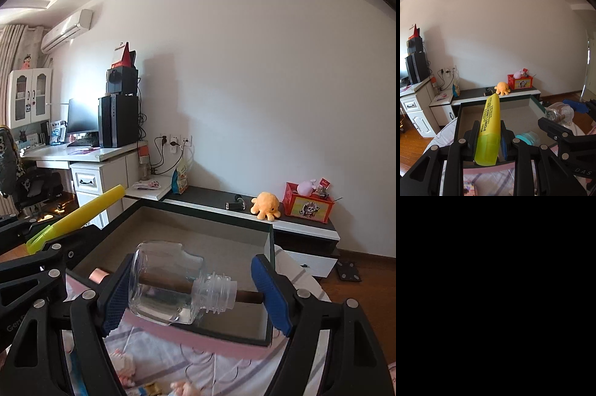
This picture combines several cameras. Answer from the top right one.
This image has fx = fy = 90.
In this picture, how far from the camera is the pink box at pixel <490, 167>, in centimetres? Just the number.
14.3

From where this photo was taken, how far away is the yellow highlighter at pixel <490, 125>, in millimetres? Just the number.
94

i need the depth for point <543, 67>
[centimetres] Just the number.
148.5

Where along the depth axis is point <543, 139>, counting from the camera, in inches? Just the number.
9.4

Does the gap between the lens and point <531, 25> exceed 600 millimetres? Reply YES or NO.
YES.

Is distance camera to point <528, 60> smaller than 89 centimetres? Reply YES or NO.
NO.

